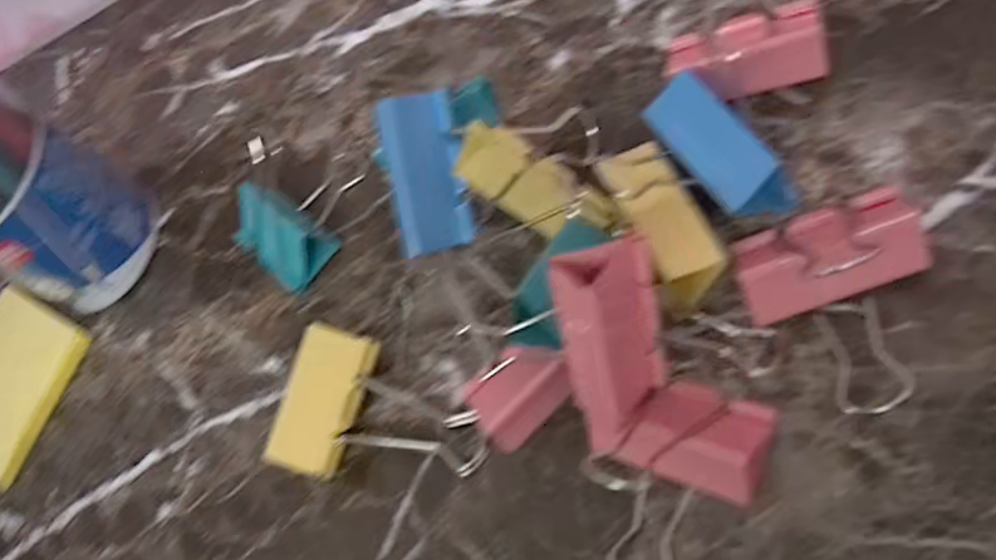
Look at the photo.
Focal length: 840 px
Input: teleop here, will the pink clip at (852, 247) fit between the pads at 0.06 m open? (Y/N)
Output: Y
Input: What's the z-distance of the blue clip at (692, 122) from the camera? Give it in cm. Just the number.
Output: 27.6
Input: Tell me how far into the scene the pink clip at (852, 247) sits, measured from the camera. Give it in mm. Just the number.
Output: 248
